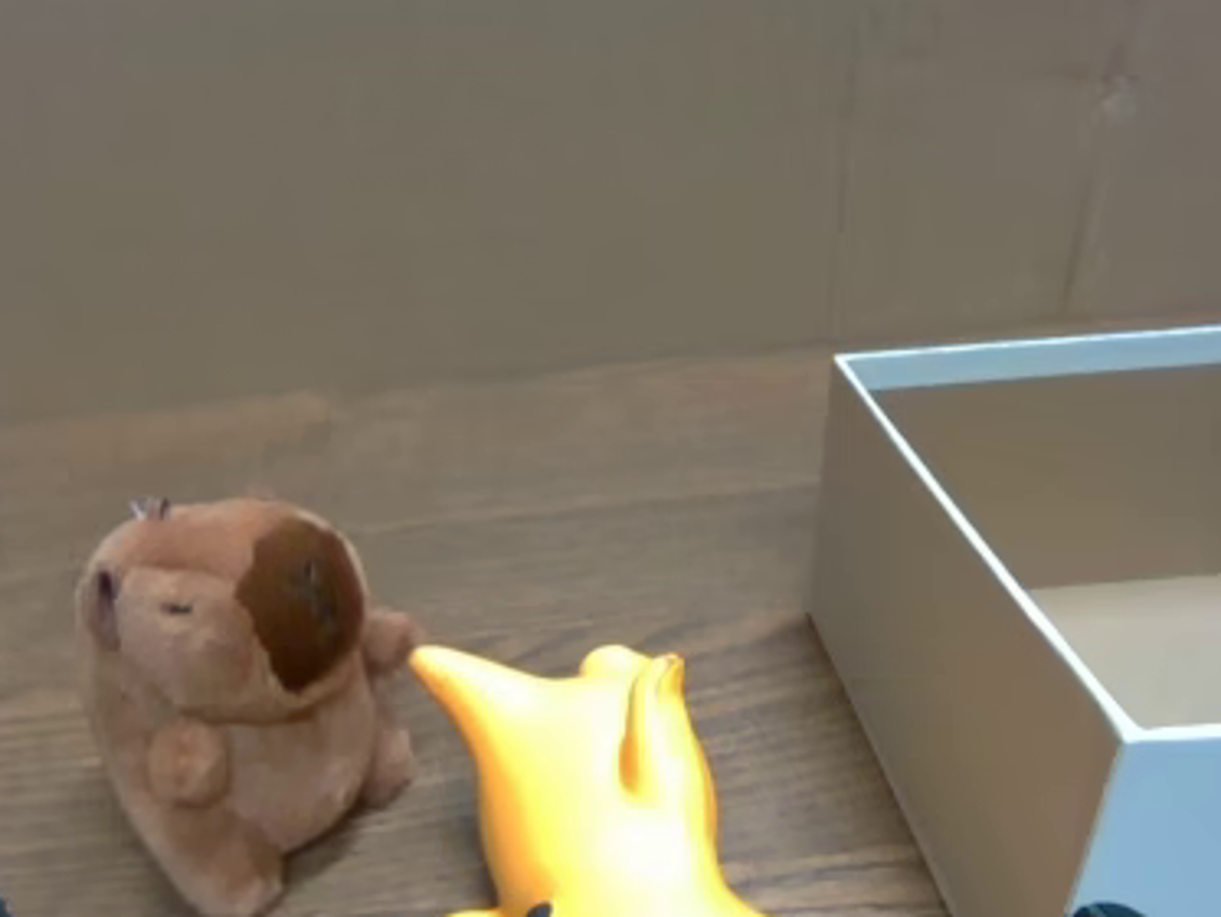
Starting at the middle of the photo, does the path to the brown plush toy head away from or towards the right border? away from
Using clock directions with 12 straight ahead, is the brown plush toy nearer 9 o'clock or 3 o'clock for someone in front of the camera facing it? 3 o'clock
